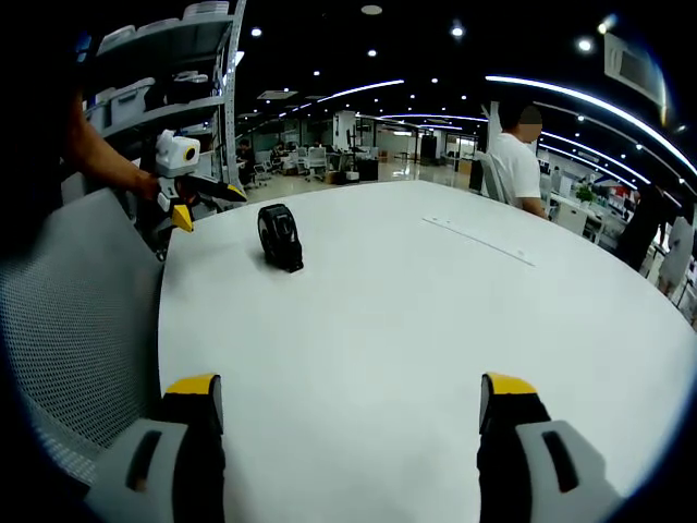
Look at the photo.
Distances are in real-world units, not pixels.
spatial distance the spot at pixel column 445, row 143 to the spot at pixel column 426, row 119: 0.85 m.
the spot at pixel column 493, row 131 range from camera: 3.81 m.
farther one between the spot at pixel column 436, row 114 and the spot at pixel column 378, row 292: The spot at pixel column 436, row 114.
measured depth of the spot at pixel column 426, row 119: 4.93 m.
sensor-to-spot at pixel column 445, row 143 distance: 4.96 m.
